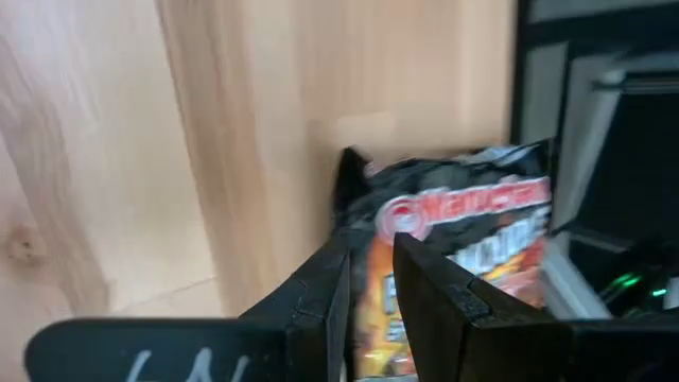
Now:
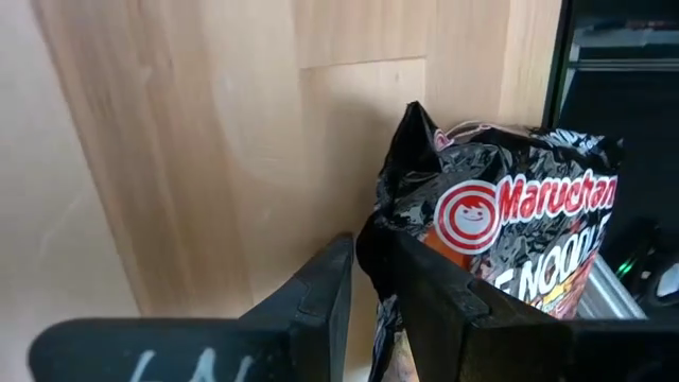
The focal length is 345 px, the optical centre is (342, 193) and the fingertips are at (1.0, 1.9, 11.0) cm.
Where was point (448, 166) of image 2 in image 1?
[378, 187]
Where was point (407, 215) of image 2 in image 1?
[356, 224]
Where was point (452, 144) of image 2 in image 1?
[380, 172]
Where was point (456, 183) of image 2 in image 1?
[388, 198]
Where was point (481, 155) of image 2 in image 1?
[404, 177]
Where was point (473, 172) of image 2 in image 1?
[400, 190]
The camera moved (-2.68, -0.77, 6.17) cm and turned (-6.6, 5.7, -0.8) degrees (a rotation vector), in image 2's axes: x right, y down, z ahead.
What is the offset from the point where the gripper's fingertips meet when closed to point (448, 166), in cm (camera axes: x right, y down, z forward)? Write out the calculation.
Match in image 1: (378, 187)
Lens distortion: small
Without the rotation = (378, 187) rotated by (6.6, -5.7, 0.8) degrees = (344, 147)
Shift in x = 344 - 448 = -104 px
Pixels from centre = 344 - 342 = 2 px
Depth = (focal length × move right - pixels from centre × move ahead) / shift = (345 × (-2.68) - 2 × 6.17) / (-104) = (-924.6 - 12.34) / (-104) = -936.94 / (-104) = 9.0 cm
Right of the camera = (x - centre x) × depth / focal length = (448 - 342) × 9.0 / 345 = 2.8 cm
Down from the camera = (y - centre y) × depth / focal length = (166 - 193) × 9.0 / 345 = -0.7 cm
From the fingertips = (right, down, depth) - fingertips = (2.8, -0.7, 9.0) - (1.0, 1.9, 11.0) = (1.8, -2.6, -2.0) cm
Between the fingers? no
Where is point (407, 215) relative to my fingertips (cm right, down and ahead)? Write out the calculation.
Match in image 1: (356, 224)
Lens distortion: small
Without the rotation = (356, 224) rotated by (6.6, -5.7, 0.8) degrees = (321, 184)
Shift in x = 321 - 407 = -86 px
Pixels from centre = 321 - 342 = -21 px
Depth = (focal length × move right - pixels from centre × move ahead) / shift = (345 × (-2.68) - (-21) × 6.17) / (-86) = (-924.6 - (-129.57)) / (-86) = -795.03 / (-86) = 9.2 cm
Right of the camera = (x - centre x) × depth / focal length = (407 - 342) × 9.2 / 345 = 1.7 cm
Down from the camera = (y - centre y) × depth / focal length = (215 - 193) × 9.2 / 345 = 0.6 cm
From the fingertips = (right, down, depth) - fingertips = (1.7, 0.6, 9.2) - (1.0, 1.9, 11.0) = (0.7, -1.3, -1.8) cm
Between the fingers? no
